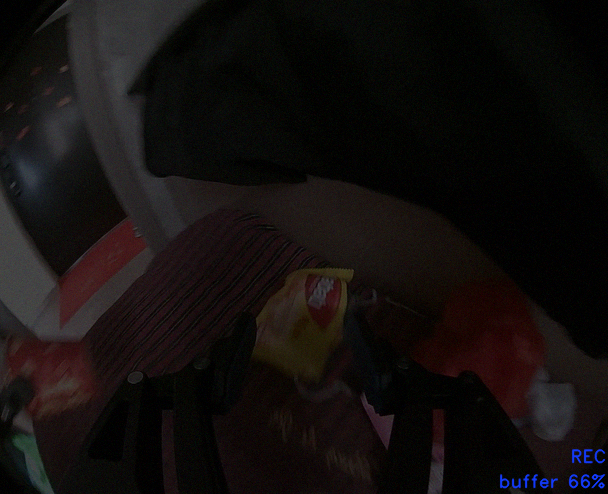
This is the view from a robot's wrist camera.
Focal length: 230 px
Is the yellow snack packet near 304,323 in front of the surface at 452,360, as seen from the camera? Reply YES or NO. NO
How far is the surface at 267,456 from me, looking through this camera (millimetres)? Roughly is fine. approximately 120 mm
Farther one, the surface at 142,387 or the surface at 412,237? the surface at 412,237
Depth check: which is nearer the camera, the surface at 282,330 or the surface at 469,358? the surface at 469,358
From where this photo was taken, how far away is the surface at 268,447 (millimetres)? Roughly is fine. approximately 126 mm
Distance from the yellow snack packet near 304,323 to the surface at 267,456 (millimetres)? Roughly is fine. approximately 108 mm
